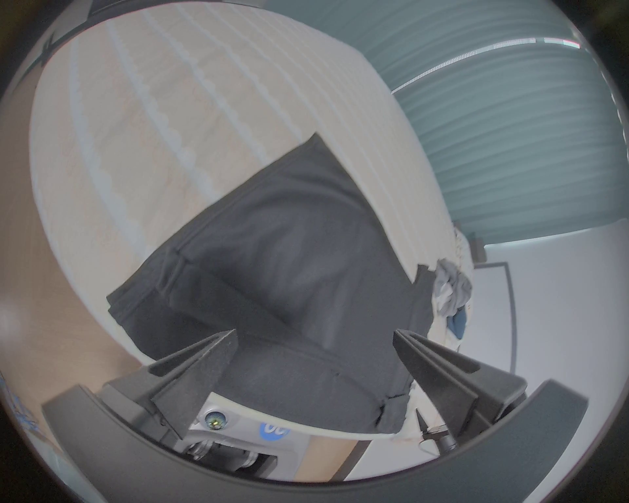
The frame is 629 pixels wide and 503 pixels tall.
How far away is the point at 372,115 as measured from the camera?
0.430 metres

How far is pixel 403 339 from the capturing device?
0.081 m

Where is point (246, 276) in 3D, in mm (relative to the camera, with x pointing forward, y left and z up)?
(144, 59, -22)

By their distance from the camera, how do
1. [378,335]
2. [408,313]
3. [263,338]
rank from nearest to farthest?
1. [263,338]
2. [378,335]
3. [408,313]

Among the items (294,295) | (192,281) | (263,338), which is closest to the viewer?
(192,281)

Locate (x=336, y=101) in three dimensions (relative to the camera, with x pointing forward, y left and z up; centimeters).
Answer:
(30.5, -5.3, 34.1)

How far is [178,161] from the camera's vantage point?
0.396ft

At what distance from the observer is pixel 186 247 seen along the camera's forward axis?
11.9 cm

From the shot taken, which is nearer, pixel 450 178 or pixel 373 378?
pixel 373 378

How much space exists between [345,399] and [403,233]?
0.369 metres

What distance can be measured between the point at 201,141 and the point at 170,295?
15.0 centimetres

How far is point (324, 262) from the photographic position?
0.208 metres

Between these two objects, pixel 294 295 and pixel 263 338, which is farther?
pixel 294 295

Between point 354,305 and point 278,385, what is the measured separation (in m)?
0.144

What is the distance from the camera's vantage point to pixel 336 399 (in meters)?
0.187

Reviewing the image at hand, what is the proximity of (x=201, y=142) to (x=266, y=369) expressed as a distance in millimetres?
234

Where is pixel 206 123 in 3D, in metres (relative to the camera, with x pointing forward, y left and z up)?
(0.138, 0.116, 0.139)

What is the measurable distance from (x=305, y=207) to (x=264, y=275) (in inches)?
3.70

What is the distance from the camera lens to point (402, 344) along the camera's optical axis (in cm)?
8.0

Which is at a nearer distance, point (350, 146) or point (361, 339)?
point (361, 339)

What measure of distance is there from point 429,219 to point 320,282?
0.641 meters

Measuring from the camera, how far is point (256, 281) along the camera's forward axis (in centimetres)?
15.0

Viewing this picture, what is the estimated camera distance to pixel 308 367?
168 mm
